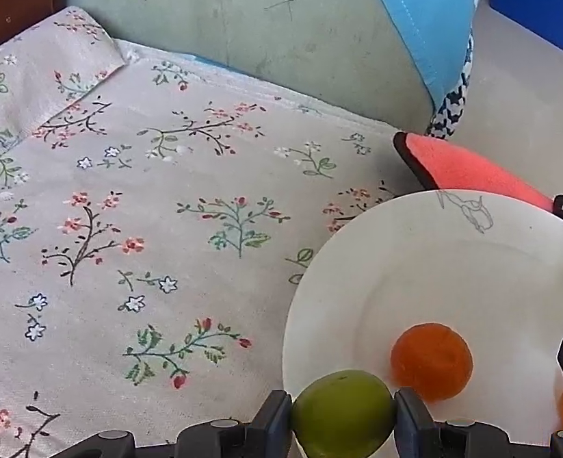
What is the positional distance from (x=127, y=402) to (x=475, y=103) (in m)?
1.07

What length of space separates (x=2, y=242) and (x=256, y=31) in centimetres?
22.4

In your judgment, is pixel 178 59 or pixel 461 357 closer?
pixel 461 357

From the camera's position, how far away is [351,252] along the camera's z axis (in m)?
0.24

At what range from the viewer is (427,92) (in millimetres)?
350

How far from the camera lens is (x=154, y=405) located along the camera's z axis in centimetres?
19.3

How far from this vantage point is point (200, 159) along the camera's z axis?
0.993 feet

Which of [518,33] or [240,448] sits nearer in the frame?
[240,448]

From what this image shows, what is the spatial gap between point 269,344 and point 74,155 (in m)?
0.17

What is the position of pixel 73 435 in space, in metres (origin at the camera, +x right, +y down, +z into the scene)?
(-0.084, 0.078, 0.178)

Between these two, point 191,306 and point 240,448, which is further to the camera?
point 191,306

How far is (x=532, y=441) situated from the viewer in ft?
0.63

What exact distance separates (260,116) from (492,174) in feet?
0.52

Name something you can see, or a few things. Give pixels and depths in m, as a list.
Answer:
- orange (431,361): 0.192 m
- green fruit (342,416): 0.128 m
- white plate (483,272): 0.249 m
- floral cloth (38,251): 0.237 m

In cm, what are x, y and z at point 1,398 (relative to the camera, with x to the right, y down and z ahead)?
(-11.9, 6.6, 18.2)

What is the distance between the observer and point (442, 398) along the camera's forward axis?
0.635 feet

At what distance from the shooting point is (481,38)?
4.436 ft

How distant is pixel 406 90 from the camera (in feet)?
1.14
